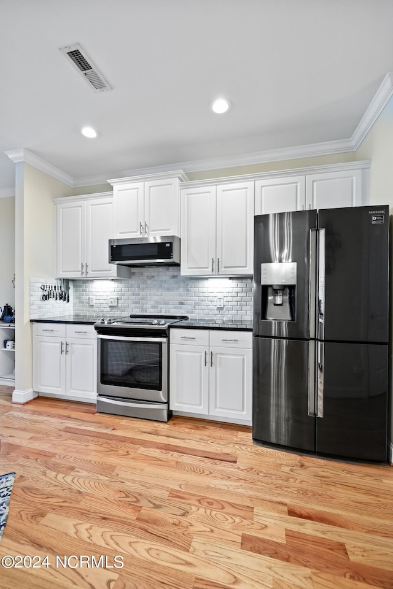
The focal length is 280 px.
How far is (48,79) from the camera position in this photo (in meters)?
2.06

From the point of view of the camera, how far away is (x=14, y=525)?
151 cm

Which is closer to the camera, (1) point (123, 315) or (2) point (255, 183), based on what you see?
(2) point (255, 183)

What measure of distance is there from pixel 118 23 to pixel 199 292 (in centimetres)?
239

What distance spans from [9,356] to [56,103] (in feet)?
11.0

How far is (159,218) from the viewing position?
3131mm

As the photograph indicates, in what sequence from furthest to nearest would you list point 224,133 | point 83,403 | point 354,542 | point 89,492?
point 83,403 > point 224,133 > point 89,492 > point 354,542

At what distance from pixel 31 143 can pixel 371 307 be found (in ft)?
11.8

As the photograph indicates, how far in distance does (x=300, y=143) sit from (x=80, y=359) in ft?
10.9

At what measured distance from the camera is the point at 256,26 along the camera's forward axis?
1651 millimetres

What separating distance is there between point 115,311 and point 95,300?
0.34 metres

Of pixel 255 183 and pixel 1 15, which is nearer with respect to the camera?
pixel 1 15

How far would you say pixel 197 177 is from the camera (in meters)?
3.40

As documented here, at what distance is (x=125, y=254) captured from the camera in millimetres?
3156

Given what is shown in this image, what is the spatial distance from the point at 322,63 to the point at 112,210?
2466 millimetres

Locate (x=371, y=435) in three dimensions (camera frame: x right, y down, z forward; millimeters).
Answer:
(1292, 1047, 2088)

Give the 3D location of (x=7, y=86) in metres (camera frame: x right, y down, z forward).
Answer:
(-1.43, -1.58, 2.14)

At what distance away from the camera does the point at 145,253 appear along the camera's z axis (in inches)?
121

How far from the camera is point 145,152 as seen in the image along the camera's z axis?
3160 mm

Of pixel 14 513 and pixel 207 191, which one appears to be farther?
pixel 207 191

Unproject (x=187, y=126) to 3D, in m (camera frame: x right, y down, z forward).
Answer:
(-0.08, -1.57, 2.64)

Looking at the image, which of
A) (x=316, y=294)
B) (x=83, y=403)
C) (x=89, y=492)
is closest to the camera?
(x=89, y=492)

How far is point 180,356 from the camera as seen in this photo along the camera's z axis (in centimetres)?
281
